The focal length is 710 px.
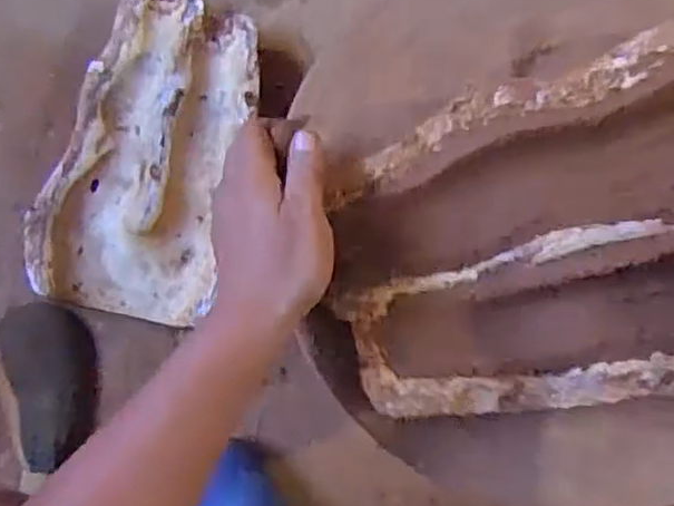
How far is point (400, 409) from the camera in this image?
1.458 feet

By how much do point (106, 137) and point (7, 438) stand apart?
1.116 ft

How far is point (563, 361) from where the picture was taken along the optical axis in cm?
45.5

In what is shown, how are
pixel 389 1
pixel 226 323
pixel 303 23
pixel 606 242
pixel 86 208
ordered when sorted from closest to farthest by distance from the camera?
pixel 226 323 → pixel 606 242 → pixel 389 1 → pixel 86 208 → pixel 303 23

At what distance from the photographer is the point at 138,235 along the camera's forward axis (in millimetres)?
747

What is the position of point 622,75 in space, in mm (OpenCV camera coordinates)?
(176, -112, 465)

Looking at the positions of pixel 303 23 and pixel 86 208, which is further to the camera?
pixel 303 23

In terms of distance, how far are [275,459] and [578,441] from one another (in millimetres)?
349

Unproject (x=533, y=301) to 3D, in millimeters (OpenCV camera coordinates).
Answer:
(118, 29, 456)

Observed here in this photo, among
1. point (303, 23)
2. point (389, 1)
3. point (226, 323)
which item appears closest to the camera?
point (226, 323)

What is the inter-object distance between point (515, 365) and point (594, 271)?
0.242 feet

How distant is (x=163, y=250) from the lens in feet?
2.463

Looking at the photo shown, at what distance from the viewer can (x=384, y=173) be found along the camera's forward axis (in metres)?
0.461

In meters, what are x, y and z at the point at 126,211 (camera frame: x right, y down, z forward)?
(-0.230, -0.046, 0.755)

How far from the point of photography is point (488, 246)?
465 millimetres

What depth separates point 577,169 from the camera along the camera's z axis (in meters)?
0.457

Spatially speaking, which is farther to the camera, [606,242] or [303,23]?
[303,23]

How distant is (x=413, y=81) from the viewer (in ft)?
1.697

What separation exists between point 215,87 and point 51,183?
20.2 cm

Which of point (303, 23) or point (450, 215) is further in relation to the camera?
point (303, 23)

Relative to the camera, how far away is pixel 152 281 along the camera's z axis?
0.750m

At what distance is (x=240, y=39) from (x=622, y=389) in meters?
0.518

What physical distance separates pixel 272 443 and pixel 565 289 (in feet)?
1.306
